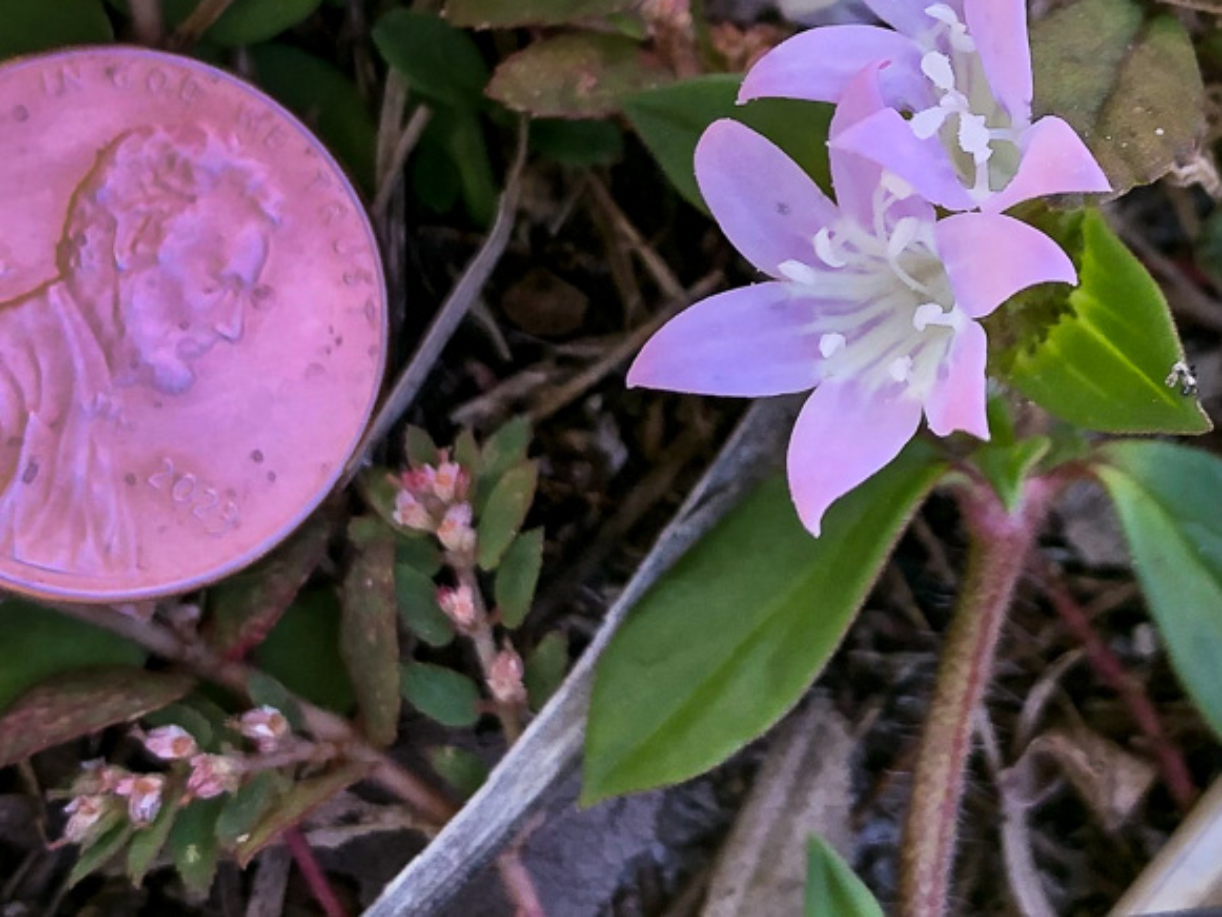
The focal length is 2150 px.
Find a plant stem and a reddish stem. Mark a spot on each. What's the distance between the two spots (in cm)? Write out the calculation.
Plant stem: pixel (240, 684), depth ≈ 8.1 cm
Reddish stem: pixel (1124, 688), depth ≈ 8.4 cm
Gap across the image ≈ 3.4 cm
Depth gap = 8.4 - 8.1 = 0.3 cm
Total distance = √(gap across the image² + depth gap²) = √(3.4² + 0.3²) = 3.4 cm
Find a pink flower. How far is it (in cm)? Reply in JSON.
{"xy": [844, 303], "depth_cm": 7.0}
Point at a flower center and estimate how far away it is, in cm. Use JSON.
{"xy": [880, 299], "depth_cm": 7.0}
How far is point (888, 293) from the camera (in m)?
0.07
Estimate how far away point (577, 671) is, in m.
0.08
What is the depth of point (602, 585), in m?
0.09
